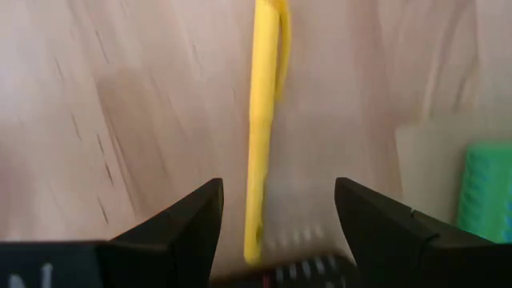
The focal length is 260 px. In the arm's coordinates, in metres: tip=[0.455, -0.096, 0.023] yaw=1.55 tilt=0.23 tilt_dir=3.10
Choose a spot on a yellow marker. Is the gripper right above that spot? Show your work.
Yellow marker: at (262, 120)
Where the gripper would land: (277, 177)
Offset right in the image ≈ -0.009 m
Offset up in the image ≈ 0.030 m
Image right, in the arm's axes = (cos(yaw), sin(yaw)) = (cos(1.55), sin(1.55)) = (0.021, 1.000)
Image up, in the arm's axes = (-sin(yaw), cos(yaw)) = (-1.000, 0.021)
Move = offset right · image right + offset up · image up = -0.009 · (0.021, 1.000) + 0.030 · (-1.000, 0.021) = (-0.030, -0.008) m
Target = tip + move = (0.455, -0.096) + (-0.030, -0.008) = (0.425, -0.104) m
Distance to move = √((-0.030)² + (-0.008)²) = 0.031 m
Lined up (within 0.02 m)? 0.031 ≥ 0.02, so no
